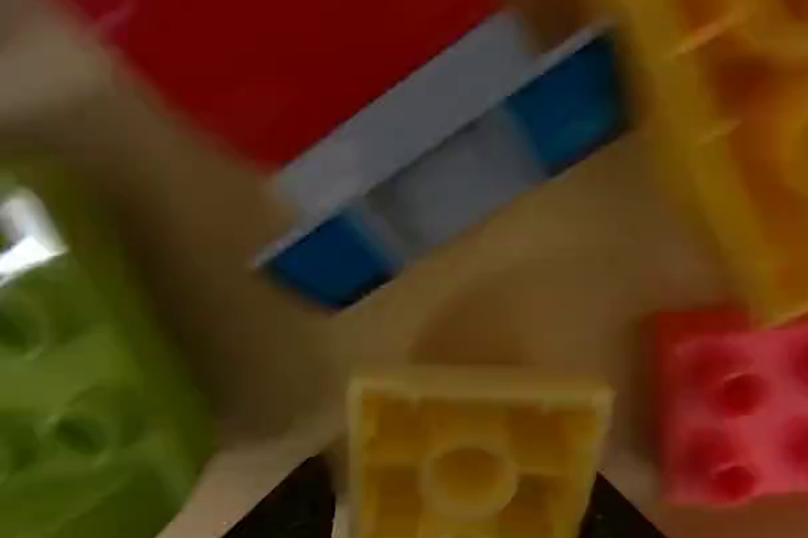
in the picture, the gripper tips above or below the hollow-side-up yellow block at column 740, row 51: below
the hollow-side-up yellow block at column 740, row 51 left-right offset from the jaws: right by 3 centimeters
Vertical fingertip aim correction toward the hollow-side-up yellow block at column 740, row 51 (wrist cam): up
